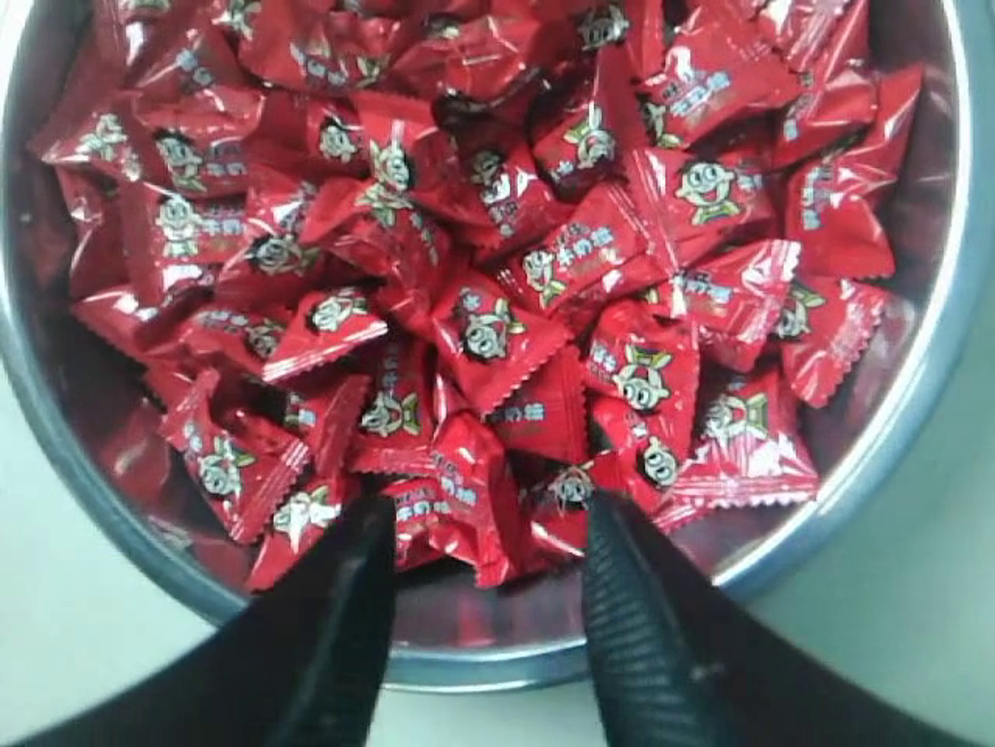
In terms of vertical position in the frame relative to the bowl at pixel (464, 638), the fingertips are further up.
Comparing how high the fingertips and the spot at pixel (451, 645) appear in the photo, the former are higher.
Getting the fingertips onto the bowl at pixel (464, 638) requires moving 6mm to the left, 45mm down and 30mm forward.
